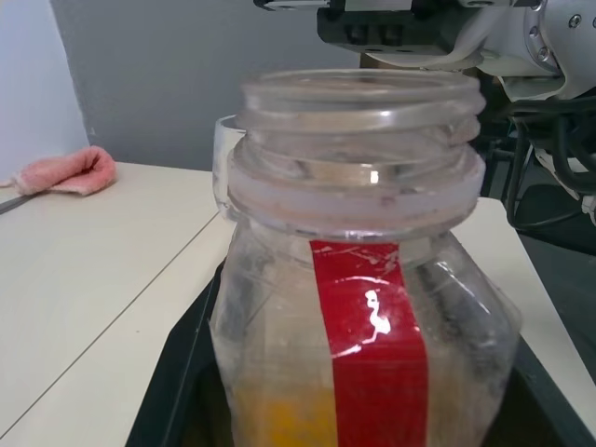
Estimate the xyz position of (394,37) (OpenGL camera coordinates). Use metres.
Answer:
(0.032, 0.063, -0.123)

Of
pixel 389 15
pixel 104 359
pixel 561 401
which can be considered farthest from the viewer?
pixel 104 359

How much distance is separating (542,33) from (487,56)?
0.075ft

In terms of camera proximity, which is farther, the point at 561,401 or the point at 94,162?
the point at 94,162

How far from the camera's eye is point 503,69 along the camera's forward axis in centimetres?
18.6

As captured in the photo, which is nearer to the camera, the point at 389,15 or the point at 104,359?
the point at 389,15

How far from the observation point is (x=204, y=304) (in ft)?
0.23

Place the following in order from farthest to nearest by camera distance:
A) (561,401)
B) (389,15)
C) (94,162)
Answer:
1. (94,162)
2. (389,15)
3. (561,401)

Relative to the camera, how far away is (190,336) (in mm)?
66

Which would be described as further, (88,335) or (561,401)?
(88,335)

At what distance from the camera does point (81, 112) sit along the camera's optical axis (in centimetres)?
69.8

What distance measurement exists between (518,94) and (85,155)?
596mm

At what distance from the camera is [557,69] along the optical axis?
0.17 m

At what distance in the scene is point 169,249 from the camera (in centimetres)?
41.2

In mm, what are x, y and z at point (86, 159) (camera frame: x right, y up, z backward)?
(-336, 103, -577)

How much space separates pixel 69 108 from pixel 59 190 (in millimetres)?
223

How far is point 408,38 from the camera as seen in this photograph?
12.2cm

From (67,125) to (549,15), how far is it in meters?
0.75

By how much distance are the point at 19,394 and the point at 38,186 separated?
38.0 cm

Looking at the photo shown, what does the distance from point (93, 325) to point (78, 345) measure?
0.02m

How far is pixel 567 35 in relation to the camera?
0.541 ft

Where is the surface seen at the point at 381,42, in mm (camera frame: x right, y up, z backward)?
(29, 63, -125)

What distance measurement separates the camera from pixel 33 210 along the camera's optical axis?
49.7cm
